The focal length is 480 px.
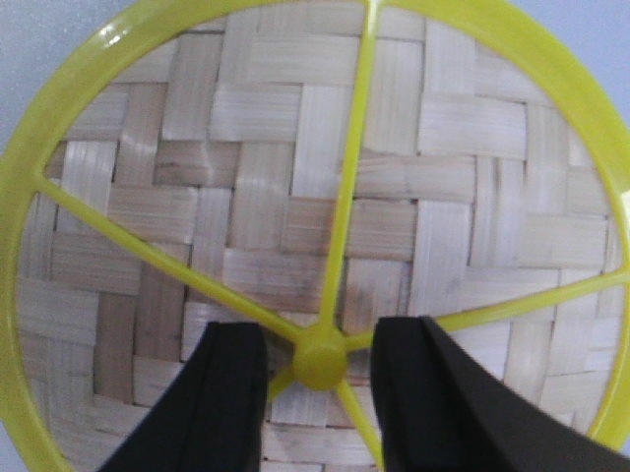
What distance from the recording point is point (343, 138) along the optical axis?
0.14 m

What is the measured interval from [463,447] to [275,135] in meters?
0.09

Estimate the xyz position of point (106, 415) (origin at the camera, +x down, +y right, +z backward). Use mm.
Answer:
(58, -62, -149)

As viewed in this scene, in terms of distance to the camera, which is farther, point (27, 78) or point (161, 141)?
point (27, 78)

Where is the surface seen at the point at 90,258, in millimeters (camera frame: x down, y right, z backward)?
(10, -65, -142)

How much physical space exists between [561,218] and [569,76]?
0.139ft

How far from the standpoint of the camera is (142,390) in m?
0.14

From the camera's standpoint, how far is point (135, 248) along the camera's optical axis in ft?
0.46

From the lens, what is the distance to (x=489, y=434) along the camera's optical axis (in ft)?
0.23

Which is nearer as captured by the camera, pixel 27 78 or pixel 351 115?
pixel 351 115

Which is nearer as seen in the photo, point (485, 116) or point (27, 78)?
point (485, 116)

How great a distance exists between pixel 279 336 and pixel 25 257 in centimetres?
8.1

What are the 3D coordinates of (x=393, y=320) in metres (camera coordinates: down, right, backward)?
(0.022, 0.019, -0.112)

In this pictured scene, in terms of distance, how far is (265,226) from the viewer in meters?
0.14

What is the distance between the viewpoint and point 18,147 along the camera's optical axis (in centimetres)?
14.5

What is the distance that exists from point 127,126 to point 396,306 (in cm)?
9.2

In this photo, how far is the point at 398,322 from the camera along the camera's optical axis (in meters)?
0.11

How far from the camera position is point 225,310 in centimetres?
13.5

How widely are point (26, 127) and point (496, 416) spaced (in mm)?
145

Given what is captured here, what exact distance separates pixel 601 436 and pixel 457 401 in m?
0.11

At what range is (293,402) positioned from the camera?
13.8 centimetres
